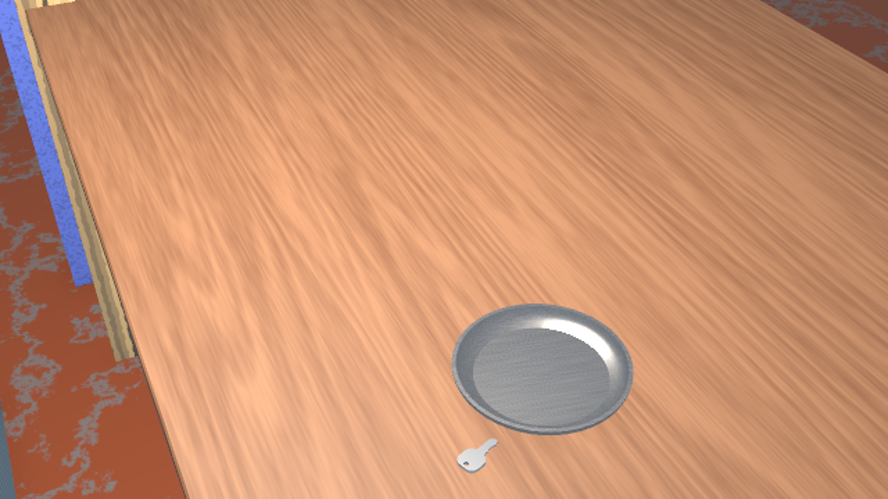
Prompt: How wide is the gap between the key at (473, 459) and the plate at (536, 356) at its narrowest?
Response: 11 mm

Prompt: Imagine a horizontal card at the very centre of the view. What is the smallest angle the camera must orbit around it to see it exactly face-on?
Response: 52 degrees

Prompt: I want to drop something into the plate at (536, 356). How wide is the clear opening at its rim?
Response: 143 mm

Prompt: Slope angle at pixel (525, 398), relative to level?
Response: 0 degrees

